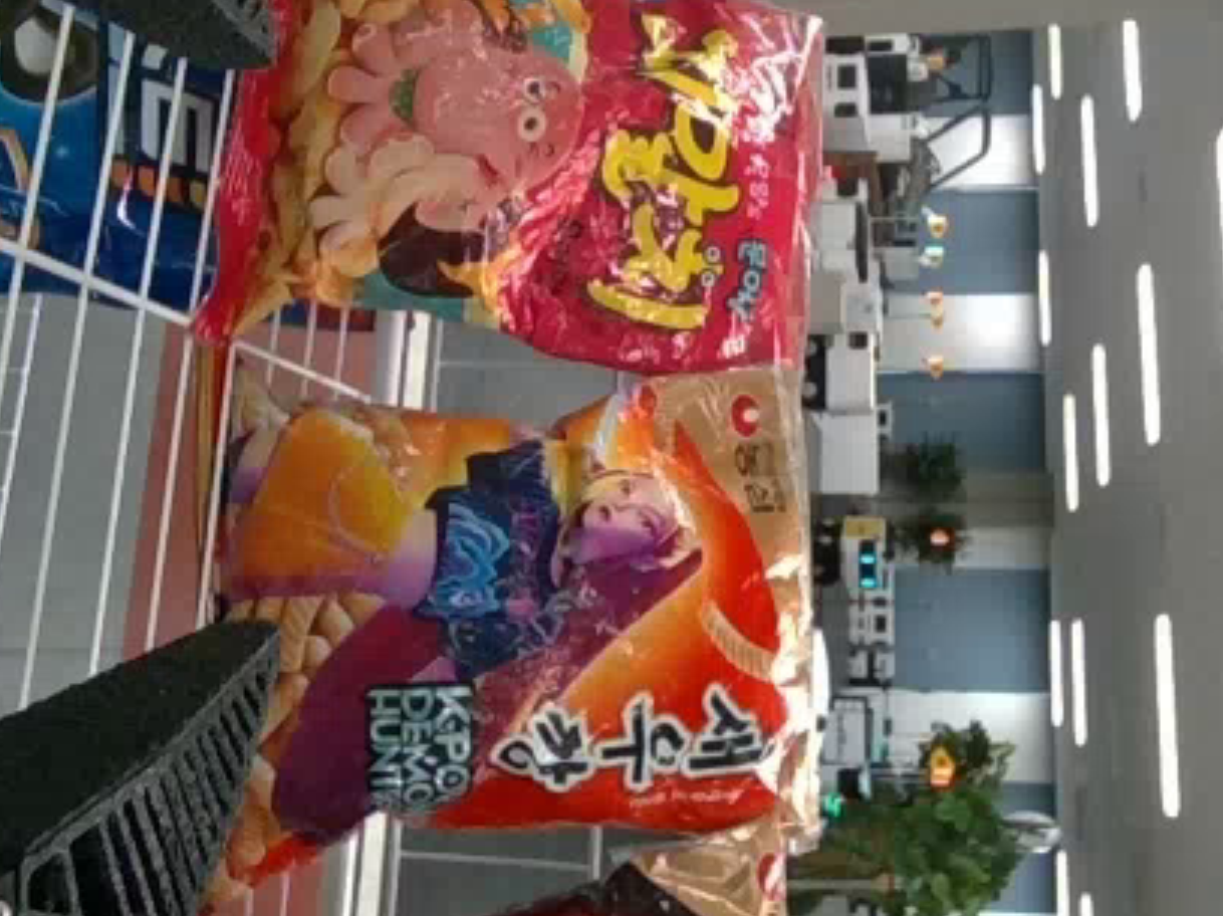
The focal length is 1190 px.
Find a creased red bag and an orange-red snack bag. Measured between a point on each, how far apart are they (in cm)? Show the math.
Creased red bag: pixel (489, 137), depth ≈ 37.7 cm
Orange-red snack bag: pixel (540, 625), depth ≈ 35.8 cm
Gap in the image plane ≈ 15.2 cm
Depth gap = 37.7 - 35.8 = 1.9 cm
Total distance = √(gap in the image plane² + depth gap²) = √(15.2² + 1.9²) = 15.3 cm
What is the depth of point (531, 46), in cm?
38.9
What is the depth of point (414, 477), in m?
0.363
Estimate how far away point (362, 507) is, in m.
0.357
